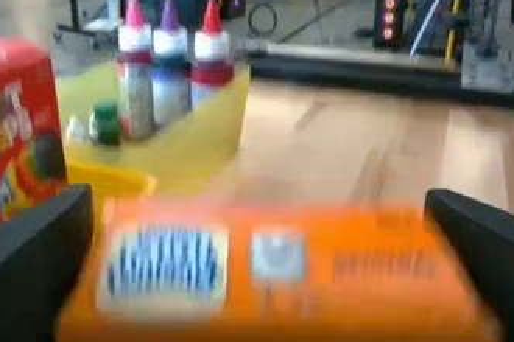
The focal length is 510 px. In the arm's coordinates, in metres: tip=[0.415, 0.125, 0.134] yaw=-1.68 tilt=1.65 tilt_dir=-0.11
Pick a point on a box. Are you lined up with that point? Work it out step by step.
Box: at (274, 293)
Where the gripper would land if lowered vertically: below the image
Offset right in the image ≈ 0.000 m
Offset up in the image ≈ -0.029 m, after correcting for the viewing angle (in raw pixels, the point is above the landing spot)
Image right, in the arm's axes = (cos(yaw), sin(yaw)) = (cos(-1.68), sin(-1.68)) = (-0.109, -0.994)
Image up, in the arm's axes = (-sin(yaw), cos(yaw)) = (0.994, -0.109)
Move = offset right × image right + offset up × image up = 0.000 × (-0.109, -0.994) + (-0.029) × (0.994, -0.109) = (-0.029, 0.003) m
Target = tip + move = (0.415, 0.125) + (-0.029, 0.003) = (0.386, 0.128) m
Distance to move = √((-0.029)² + 0.003²) = 0.029 m
Lined up (within 0.02 m)? 0.029 ≥ 0.02, so no
